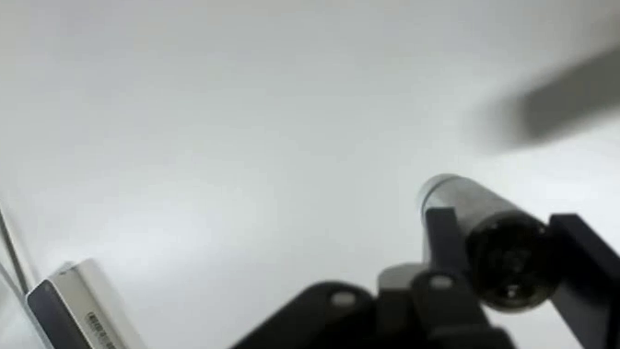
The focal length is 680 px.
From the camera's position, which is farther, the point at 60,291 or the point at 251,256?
the point at 60,291

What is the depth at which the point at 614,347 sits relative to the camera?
12.8 cm

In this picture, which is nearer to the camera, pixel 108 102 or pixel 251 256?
pixel 251 256

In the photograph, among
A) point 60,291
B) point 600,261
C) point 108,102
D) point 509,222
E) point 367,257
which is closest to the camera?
point 600,261

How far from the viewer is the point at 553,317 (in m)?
0.275

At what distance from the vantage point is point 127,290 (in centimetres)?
42.8

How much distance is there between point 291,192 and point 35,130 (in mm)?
190

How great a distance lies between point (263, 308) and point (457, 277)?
252 millimetres

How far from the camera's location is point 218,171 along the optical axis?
36.1 centimetres

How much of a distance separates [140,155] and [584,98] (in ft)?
0.804

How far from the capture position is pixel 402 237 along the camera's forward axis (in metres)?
0.307

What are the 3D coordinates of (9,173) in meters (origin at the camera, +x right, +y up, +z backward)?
(-0.192, 0.000, -0.464)

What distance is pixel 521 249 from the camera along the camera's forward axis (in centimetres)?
15.6

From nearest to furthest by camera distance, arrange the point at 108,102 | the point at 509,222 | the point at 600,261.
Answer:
the point at 600,261 < the point at 509,222 < the point at 108,102

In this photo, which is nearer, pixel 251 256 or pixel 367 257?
pixel 367 257

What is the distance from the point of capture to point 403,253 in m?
0.309

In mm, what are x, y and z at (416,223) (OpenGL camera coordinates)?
(48, -22, -301)

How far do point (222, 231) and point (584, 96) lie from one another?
8.01 inches

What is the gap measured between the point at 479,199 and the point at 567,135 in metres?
0.099

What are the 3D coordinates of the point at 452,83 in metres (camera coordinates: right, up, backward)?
(0.059, 0.038, -0.276)

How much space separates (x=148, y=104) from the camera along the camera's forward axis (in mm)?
378

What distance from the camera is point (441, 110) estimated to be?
0.922 ft

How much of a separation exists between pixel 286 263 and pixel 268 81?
0.307 ft
